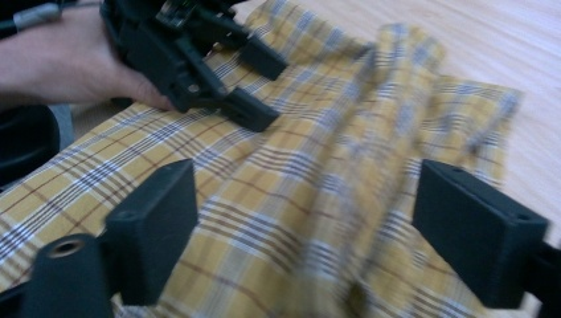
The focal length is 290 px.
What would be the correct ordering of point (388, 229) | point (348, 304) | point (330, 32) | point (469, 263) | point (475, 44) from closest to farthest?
point (469, 263) → point (348, 304) → point (388, 229) → point (330, 32) → point (475, 44)

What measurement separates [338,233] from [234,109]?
0.108 meters

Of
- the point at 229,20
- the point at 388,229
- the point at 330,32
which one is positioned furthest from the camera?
the point at 330,32

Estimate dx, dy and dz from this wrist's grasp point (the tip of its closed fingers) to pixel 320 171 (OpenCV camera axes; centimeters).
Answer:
(1.8, 0.2, 7.6)

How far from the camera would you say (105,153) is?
176 millimetres

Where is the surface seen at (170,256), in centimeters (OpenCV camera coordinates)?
(-3.1, 2.7, 8.0)

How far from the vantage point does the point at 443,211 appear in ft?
0.277

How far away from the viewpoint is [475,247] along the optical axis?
0.073m

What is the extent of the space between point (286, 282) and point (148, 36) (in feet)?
0.528

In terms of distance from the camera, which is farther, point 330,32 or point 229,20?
point 330,32

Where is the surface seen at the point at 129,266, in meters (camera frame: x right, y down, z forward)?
(-0.036, 0.026, 0.068)

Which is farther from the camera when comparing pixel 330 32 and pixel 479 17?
pixel 479 17

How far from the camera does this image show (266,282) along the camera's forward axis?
14.3 centimetres

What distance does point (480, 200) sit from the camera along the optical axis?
0.072 meters

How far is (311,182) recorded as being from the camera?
18.1 centimetres

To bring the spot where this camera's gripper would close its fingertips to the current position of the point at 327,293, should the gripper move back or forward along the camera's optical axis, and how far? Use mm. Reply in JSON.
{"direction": "forward", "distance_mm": 24}

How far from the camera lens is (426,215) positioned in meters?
0.093

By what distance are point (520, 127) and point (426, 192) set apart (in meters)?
0.190

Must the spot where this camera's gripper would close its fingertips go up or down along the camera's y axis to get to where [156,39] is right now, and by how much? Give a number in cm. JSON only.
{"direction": "up", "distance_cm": 7.9}

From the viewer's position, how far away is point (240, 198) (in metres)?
0.169

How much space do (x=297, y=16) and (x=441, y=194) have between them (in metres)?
0.229

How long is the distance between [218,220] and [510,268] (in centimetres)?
12.8

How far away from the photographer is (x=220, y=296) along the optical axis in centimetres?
13.7

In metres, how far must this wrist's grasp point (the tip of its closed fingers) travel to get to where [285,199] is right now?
0.060

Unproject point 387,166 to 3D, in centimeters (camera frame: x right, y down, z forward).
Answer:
(7.0, 0.5, 18.9)

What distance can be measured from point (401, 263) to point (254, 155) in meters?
0.108
